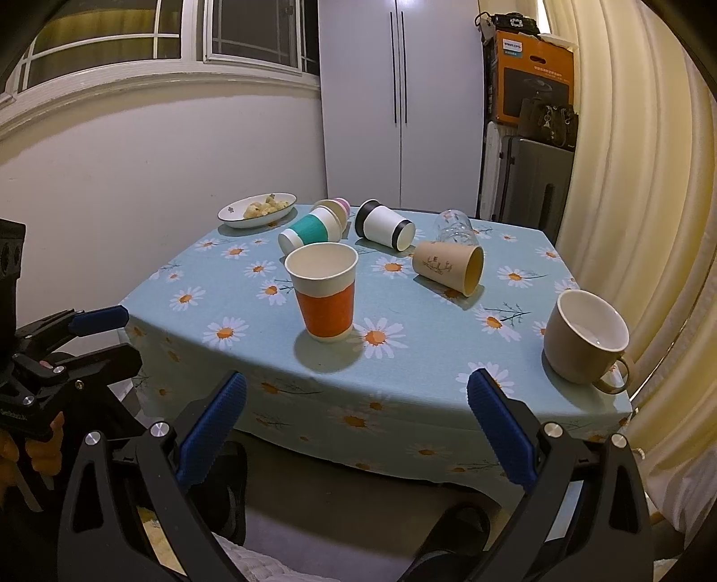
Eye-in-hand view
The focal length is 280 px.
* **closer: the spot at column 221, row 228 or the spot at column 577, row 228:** spot at column 221, row 228
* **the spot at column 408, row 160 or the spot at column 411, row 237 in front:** spot at column 411, row 237
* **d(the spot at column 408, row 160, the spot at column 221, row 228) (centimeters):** 131.5
